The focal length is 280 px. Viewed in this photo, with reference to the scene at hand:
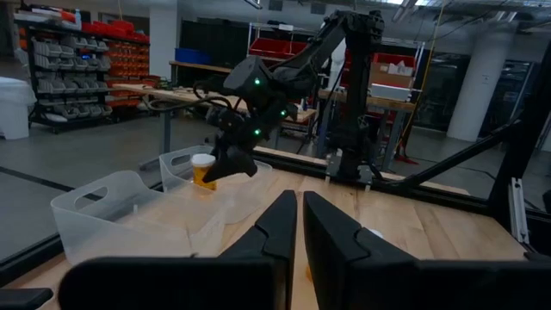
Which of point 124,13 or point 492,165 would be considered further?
point 124,13

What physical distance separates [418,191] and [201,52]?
4217 millimetres

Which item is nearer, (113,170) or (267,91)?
(267,91)

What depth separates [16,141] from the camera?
2945 millimetres

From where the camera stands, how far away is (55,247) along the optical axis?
361 mm

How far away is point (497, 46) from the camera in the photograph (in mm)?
4343

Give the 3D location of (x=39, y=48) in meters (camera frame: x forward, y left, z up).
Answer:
(3.172, 2.738, 1.252)

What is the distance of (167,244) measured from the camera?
323mm

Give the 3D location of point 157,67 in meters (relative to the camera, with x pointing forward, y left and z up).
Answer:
(4.809, 2.085, 1.560)

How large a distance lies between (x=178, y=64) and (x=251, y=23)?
4.291ft

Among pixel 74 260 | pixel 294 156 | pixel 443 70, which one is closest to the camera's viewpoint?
pixel 74 260

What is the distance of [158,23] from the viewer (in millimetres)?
4622

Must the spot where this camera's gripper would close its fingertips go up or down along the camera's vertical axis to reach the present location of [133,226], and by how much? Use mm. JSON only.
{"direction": "down", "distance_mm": 91}

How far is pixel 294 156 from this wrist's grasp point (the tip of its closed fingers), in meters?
0.79

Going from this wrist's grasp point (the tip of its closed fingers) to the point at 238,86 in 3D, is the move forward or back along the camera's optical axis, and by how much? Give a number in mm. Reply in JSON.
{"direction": "forward", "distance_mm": 339}

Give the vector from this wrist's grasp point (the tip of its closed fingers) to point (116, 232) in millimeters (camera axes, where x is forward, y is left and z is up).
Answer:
(215, 199, -70)

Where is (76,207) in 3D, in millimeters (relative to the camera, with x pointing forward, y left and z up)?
(372, 271, -68)

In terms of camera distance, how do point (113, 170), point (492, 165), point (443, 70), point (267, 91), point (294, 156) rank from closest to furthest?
point (267, 91)
point (294, 156)
point (113, 170)
point (492, 165)
point (443, 70)

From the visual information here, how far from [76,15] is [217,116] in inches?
164.89

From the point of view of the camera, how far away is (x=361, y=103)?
0.69 metres

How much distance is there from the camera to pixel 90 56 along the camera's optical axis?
3669 mm

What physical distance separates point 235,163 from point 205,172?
0.10 m

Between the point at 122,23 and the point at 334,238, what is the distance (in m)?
4.84

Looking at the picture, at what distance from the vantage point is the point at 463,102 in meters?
4.67

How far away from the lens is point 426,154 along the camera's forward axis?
12.904ft

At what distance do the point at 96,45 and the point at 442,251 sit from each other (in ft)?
14.63

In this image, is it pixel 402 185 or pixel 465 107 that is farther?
pixel 465 107
